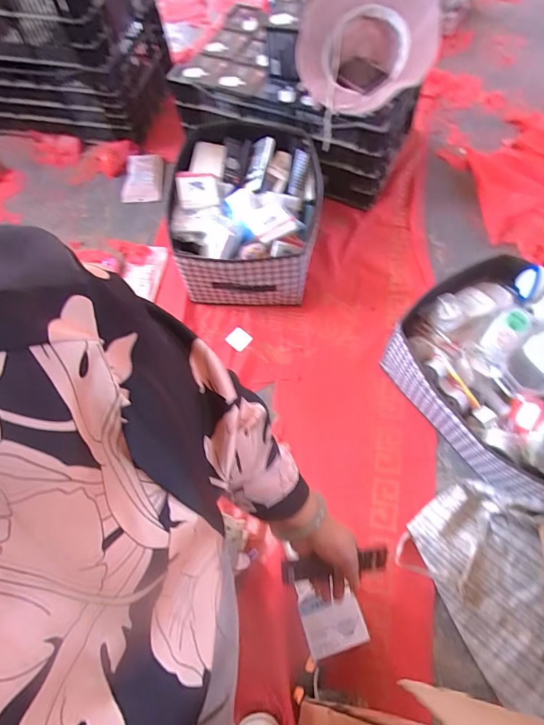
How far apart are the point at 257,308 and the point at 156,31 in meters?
1.224

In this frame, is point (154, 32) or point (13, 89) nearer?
point (13, 89)

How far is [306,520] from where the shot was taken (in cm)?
45.3

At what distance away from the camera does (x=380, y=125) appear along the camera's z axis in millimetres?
920

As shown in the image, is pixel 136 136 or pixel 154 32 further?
pixel 154 32

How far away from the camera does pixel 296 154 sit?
38.64 inches

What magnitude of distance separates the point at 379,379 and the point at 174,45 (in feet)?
5.712

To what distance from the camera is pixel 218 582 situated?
241mm

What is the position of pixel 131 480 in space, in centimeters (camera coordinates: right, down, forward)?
(-6.8, 5.8, 19.0)

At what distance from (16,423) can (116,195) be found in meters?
1.409

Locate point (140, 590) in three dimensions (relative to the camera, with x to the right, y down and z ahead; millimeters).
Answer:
(-63, 110, 186)

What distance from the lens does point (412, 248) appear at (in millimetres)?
1036

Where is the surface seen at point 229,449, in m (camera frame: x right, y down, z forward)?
(-0.033, 0.068, 0.302)

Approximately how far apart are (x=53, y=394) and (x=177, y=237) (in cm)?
86.4

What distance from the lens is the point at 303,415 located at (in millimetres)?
890

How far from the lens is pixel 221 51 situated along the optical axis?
1.154 meters

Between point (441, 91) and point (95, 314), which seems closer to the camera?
point (95, 314)

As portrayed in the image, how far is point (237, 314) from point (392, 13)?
0.800 meters

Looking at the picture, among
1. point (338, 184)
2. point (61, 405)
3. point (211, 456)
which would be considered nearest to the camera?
point (61, 405)

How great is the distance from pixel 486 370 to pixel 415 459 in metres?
0.232

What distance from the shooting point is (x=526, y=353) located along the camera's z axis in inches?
27.24

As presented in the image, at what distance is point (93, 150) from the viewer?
1376 mm

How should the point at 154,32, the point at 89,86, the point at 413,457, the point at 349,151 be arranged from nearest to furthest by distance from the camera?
the point at 413,457 < the point at 349,151 < the point at 89,86 < the point at 154,32
